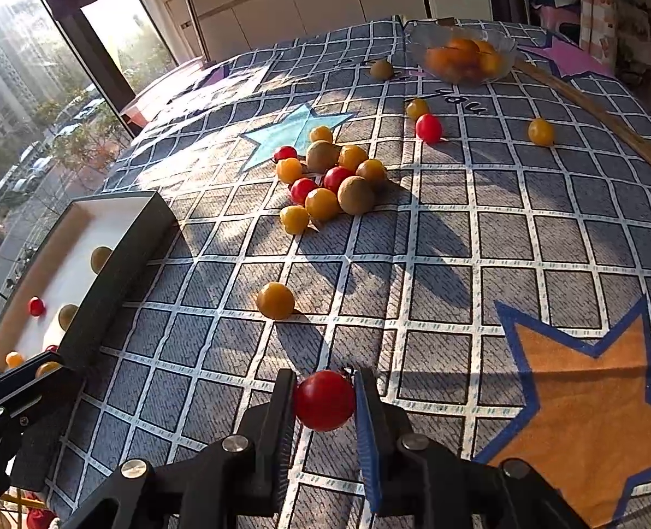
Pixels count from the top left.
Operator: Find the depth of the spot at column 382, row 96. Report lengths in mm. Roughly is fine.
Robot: Its depth is about 325 mm.
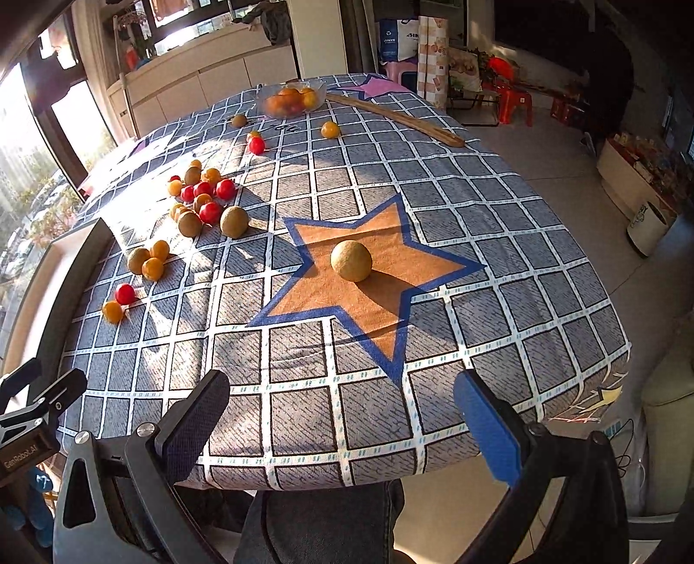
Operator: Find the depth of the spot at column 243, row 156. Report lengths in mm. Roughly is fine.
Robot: Its depth is about 306 mm.
